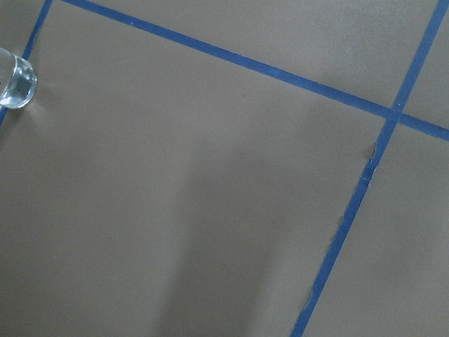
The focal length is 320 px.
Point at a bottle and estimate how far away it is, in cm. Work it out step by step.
Location: (17, 76)
Opposite edges: (18, 57), (18, 107)
Apparent span = 107 - 57 = 50 px
Real span ~ 5.6 cm
Depth = focal length * real span / apparent span = 320 * 5.6 / 50 = 35.8 cm
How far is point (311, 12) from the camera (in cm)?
32.3
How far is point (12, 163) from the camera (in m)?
0.376
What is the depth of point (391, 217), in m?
0.302
